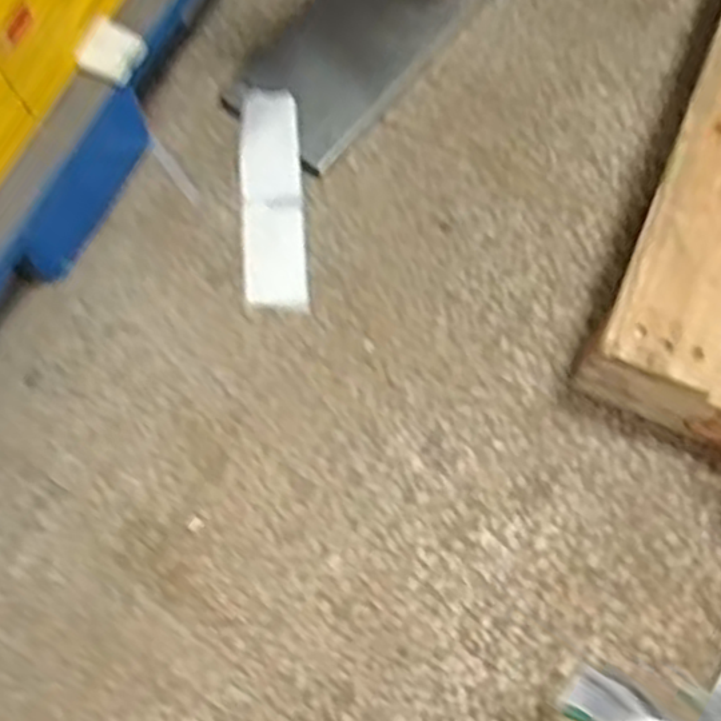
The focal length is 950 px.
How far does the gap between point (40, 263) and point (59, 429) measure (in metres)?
0.166

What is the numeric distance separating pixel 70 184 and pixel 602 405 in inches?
21.62

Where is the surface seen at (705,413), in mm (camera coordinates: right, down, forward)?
(299, 46, 840)

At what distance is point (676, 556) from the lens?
0.868 m

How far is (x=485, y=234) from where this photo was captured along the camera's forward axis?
95.4cm

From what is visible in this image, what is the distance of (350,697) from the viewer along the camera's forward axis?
82.6 centimetres

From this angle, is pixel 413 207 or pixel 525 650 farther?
pixel 413 207

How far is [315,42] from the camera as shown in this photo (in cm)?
99.7

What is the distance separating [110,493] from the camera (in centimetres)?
87.6

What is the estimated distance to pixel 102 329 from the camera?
36.41 inches

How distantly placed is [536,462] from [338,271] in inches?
10.44

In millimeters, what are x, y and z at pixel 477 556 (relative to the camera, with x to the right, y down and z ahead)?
(105, 176, 864)

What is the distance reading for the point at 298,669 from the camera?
834 mm

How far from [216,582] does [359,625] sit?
5.23 inches

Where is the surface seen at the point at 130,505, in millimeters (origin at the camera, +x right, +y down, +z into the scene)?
(-213, 134, 873)

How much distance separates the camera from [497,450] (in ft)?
2.939

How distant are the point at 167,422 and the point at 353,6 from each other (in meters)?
0.486

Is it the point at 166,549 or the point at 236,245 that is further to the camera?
the point at 236,245

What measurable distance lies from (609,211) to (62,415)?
0.576 meters

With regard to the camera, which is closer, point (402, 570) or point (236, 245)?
point (402, 570)

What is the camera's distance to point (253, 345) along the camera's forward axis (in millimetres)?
919
